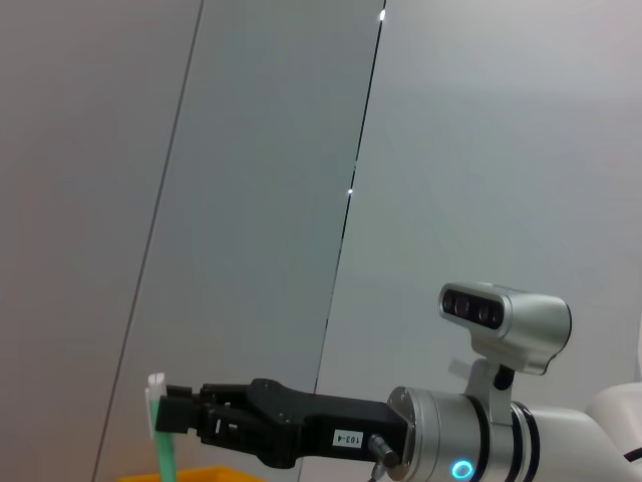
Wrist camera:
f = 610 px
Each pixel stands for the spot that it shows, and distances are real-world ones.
spatial distance pixel [267, 216] to pixel [72, 467]:
33.3 centimeters
spatial distance pixel [171, 322] to pixel [384, 95]:
51.8 centimeters
spatial distance pixel [506, 172] to pixel [627, 53]:
21.3 centimeters
depth to pixel [521, 316]:
34.5 centimeters
depth to pixel [72, 467]:
48.5 centimeters
